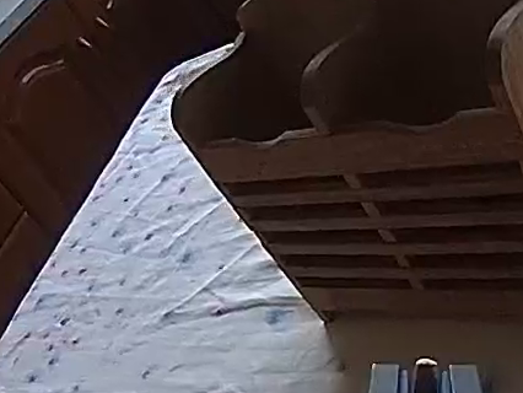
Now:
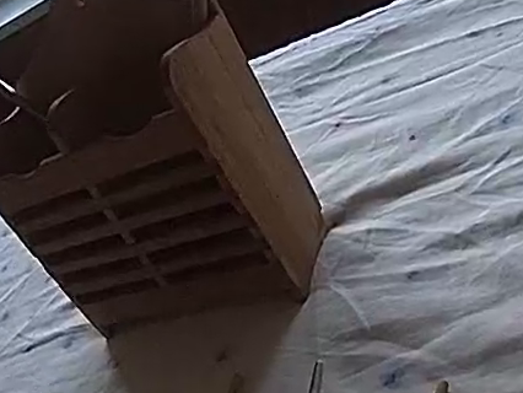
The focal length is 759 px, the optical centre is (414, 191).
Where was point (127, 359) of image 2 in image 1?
[355, 362]
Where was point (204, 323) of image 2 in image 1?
[461, 336]
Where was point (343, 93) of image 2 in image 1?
out of view
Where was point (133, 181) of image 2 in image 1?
[413, 179]
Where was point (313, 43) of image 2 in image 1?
out of view
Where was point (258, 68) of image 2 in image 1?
out of view
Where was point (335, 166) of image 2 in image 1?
out of view
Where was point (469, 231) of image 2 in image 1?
out of view
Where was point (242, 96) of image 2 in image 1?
out of view
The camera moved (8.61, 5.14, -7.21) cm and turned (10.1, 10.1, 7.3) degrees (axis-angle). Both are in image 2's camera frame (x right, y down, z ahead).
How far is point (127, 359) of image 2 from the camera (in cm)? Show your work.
In image 1: (355, 362)
Lens distortion: too large to triangulate
Depth ≈ 38.6 cm
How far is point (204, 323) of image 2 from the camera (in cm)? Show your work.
In image 1: (461, 336)
Lens distortion: too large to triangulate
Depth ≈ 38.4 cm
